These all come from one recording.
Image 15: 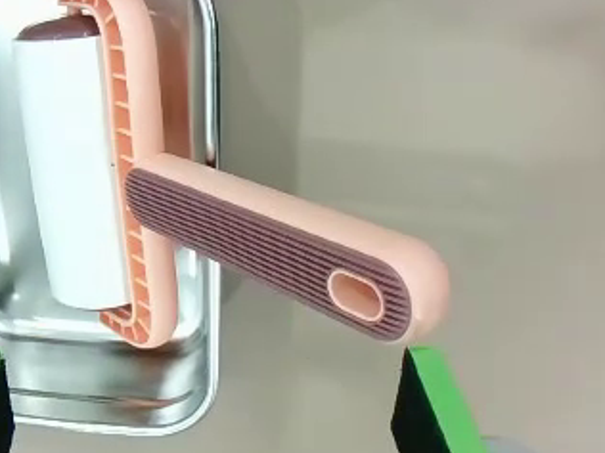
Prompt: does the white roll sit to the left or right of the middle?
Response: left

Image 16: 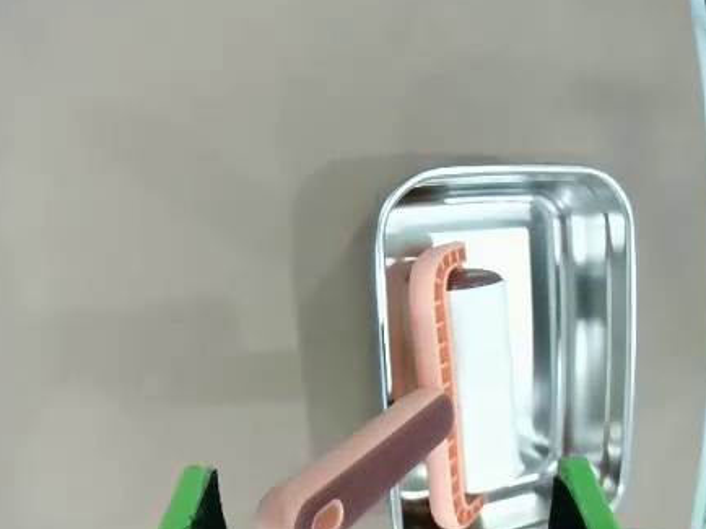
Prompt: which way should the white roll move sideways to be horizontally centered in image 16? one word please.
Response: left

